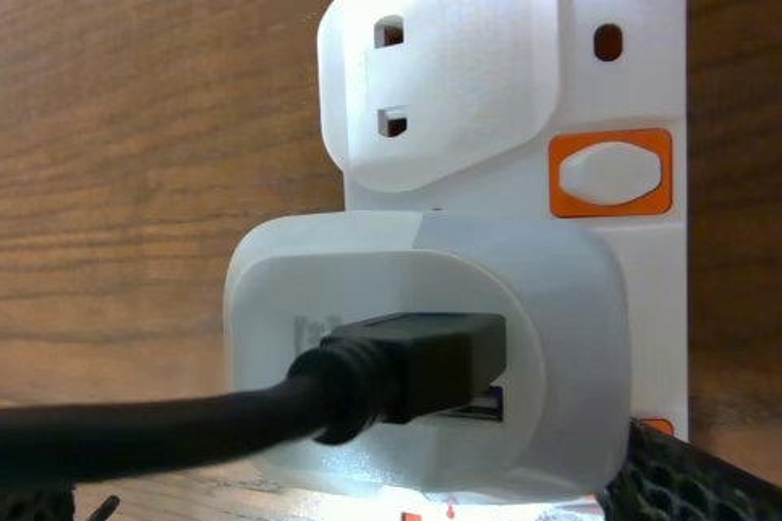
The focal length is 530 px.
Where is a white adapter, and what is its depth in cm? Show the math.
Location: (504, 102)
Edge pixels: (237, 251), (684, 251)
Size in pixels = 684 - 237 = 447 px
Real size ~ 8.3 cm
Distance from the camera = focal length * real size / size in pixels = 530 * 8.3 / 447 = 9.8 cm
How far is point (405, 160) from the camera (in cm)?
10.7
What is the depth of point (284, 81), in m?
0.151
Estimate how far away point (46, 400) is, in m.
0.207
